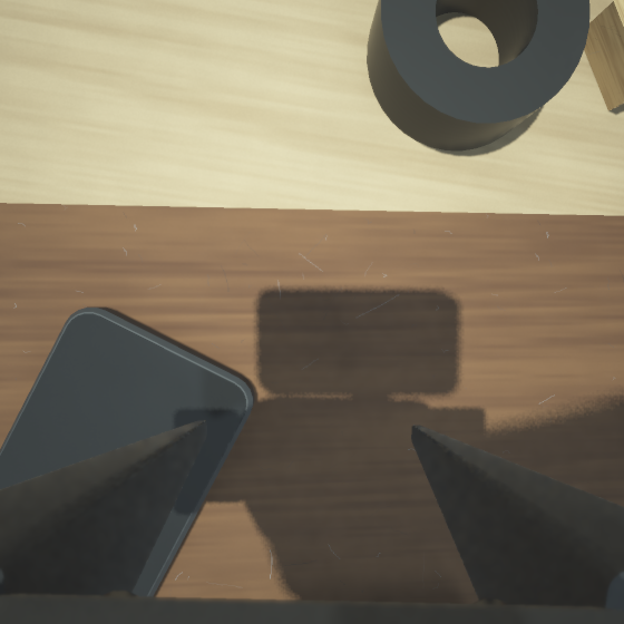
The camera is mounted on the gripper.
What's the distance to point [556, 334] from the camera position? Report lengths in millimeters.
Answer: I'd estimate 123 mm.
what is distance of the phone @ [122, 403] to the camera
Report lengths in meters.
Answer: I'd say 0.108 m.
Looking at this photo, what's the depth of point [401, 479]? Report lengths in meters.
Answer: About 0.123 m.
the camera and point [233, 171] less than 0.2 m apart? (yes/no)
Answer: yes
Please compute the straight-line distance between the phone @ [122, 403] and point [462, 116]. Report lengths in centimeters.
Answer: That's roughly 14.3 cm.
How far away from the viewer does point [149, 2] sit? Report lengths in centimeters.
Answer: It's roughly 11.0 cm from the lens.
